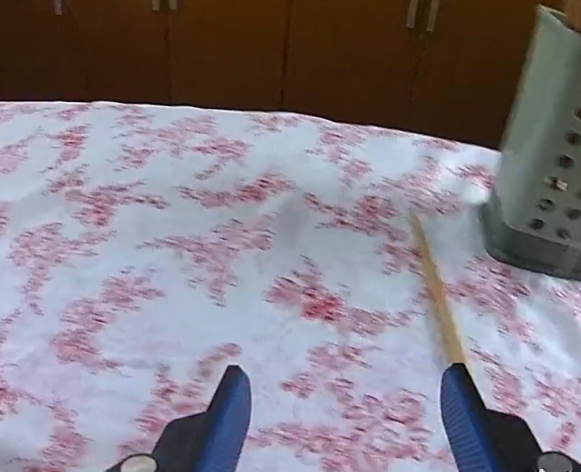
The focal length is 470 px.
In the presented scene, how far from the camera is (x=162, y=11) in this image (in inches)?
51.17

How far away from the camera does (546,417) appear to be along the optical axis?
18.1 centimetres

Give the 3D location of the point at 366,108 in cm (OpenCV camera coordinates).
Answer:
(22.9, -39.8, 142.4)

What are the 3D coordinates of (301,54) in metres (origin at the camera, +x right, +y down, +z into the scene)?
(0.023, -0.542, 1.339)

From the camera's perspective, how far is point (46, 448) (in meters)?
0.161

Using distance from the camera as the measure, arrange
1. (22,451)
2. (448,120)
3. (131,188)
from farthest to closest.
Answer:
(448,120), (131,188), (22,451)

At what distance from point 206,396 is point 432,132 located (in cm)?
140.2

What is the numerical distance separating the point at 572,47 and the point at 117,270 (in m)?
0.254

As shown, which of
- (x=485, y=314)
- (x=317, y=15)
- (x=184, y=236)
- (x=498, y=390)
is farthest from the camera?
(x=317, y=15)

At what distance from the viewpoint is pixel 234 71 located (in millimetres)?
1407

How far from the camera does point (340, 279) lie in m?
0.246

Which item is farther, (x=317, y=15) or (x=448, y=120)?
(x=448, y=120)

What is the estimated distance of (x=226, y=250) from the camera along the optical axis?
10.20 inches

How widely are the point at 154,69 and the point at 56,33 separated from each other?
40.2 centimetres

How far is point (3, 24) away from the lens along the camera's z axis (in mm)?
1358

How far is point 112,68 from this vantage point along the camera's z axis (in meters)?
1.442

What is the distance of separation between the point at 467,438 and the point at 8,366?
20.1 cm

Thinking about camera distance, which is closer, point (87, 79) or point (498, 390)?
point (498, 390)

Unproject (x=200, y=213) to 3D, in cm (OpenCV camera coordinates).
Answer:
(-5.4, -1.4, 28.4)

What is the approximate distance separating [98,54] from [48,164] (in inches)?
51.74

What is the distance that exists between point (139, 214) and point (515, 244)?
0.744 ft

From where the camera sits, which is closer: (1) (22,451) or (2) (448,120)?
(1) (22,451)

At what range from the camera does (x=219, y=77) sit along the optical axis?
1.427 m
